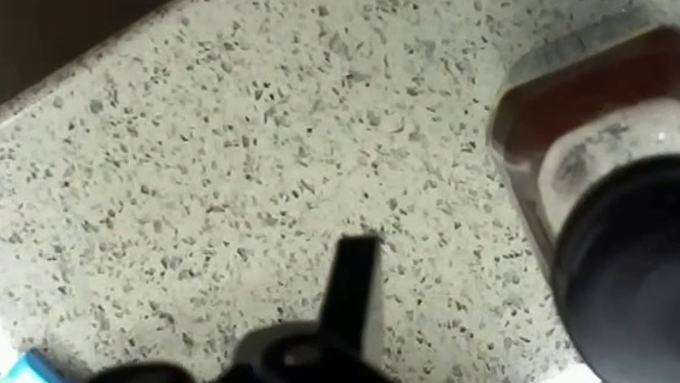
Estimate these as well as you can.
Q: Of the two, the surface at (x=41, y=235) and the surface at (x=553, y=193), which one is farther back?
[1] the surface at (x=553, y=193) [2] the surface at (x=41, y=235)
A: 2
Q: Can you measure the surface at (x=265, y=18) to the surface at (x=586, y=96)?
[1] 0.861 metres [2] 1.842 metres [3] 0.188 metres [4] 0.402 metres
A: 3
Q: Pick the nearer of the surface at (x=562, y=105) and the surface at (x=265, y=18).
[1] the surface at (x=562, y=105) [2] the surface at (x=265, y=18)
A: 1
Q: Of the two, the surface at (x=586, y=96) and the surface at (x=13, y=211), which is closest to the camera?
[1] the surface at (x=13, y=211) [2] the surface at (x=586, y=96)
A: 2
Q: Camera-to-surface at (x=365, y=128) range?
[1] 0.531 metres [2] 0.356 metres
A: 2
